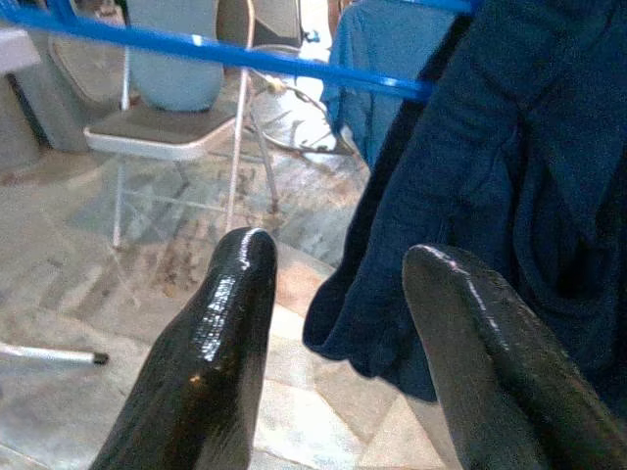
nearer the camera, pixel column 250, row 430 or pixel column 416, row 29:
Pixel column 250, row 430.
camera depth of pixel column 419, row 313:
9.6cm.
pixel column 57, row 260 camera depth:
117.9cm.
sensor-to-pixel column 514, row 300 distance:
7.1cm.
